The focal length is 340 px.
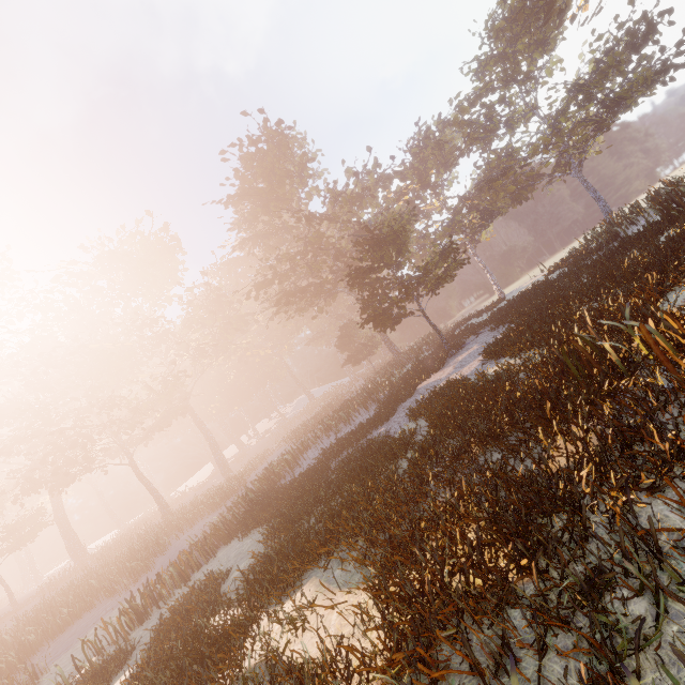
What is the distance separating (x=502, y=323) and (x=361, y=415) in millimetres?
9841

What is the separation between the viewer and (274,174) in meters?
32.4

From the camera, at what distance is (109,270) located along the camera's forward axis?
1667 inches

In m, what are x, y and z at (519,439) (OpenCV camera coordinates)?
(3.19, 1.74, 6.17)

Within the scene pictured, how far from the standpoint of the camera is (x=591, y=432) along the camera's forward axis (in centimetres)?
523

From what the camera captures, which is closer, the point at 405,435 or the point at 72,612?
the point at 405,435

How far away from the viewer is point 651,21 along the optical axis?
22.0 metres

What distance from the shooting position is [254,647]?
6.14 metres

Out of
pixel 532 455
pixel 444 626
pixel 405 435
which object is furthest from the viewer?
pixel 405 435

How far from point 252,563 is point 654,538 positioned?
10.5 metres

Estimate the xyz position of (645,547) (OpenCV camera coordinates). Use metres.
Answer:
(2.82, 1.91, 3.19)

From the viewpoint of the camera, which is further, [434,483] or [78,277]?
[78,277]

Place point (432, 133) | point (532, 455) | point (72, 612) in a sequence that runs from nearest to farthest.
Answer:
point (532, 455), point (72, 612), point (432, 133)

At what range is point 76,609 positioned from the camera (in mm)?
22000

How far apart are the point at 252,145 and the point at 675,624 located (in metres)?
36.6

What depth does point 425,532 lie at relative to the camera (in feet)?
18.0

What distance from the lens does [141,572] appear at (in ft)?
78.1

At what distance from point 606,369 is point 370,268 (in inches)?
538

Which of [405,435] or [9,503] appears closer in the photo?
[405,435]

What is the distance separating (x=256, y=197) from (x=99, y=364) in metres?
24.3

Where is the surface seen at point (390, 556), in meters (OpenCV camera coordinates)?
(0.74, 3.34, 5.36)

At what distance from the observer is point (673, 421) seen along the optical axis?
3.76m

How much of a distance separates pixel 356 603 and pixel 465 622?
2.29 meters
